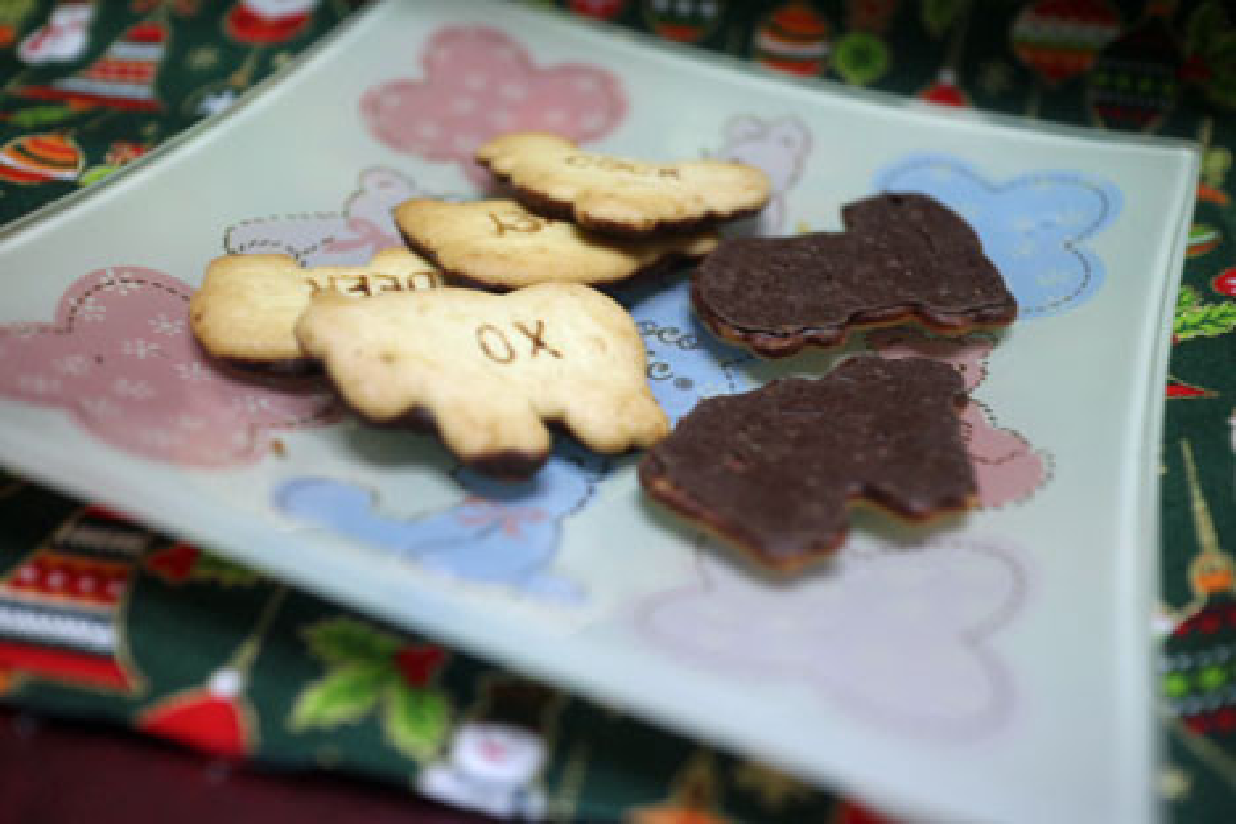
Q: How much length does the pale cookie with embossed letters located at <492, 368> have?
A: 49 millimeters
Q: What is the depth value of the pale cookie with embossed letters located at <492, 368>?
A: 245 millimeters
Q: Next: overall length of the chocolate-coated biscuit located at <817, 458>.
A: 43 millimeters
